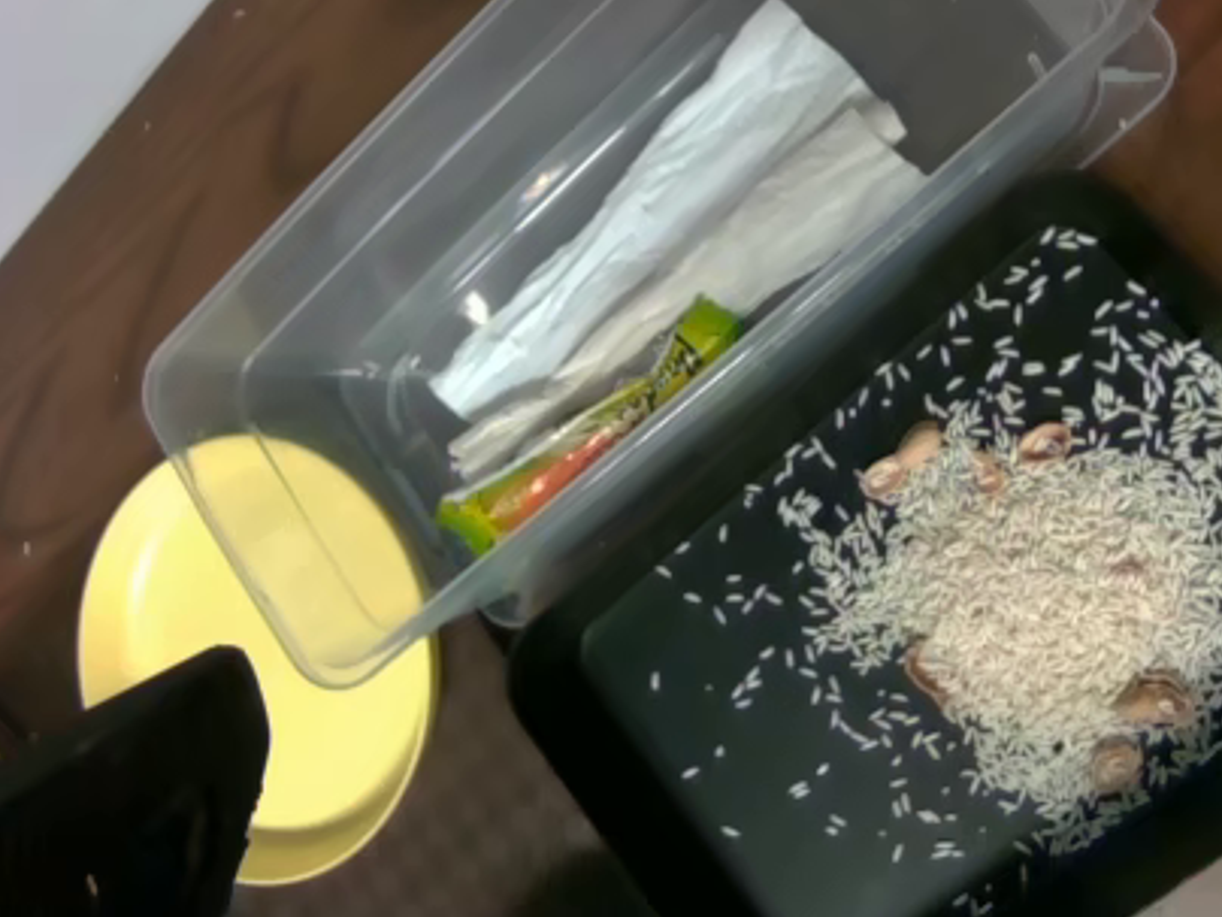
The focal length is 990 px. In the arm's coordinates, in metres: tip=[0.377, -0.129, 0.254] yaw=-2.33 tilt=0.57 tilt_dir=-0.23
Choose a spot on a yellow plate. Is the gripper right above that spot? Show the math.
Yellow plate: pixel (170, 606)
Where the gripper would land: (970, 525)
Error right in the image ≈ -0.356 m
Error up in the image ≈ -0.049 m
Image right, in the arm's axes = (cos(yaw), sin(yaw)) = (cos(-2.33), sin(-2.33)) = (-0.688, -0.725)
Image up, in the arm's axes = (-sin(yaw), cos(yaw)) = (0.725, -0.688)
Move = error right × image right + error up × image up = -0.356 × (-0.688, -0.725) + (-0.049) × (0.725, -0.688) = (0.209, 0.292) m
Target = tip + move = (0.377, -0.129) + (0.209, 0.292) = (0.586, 0.163) m
Length of the move = √(0.209² + 0.292²) = 0.359 m
Lined up (within 0.02 m)? 0.359 ≥ 0.02, so no
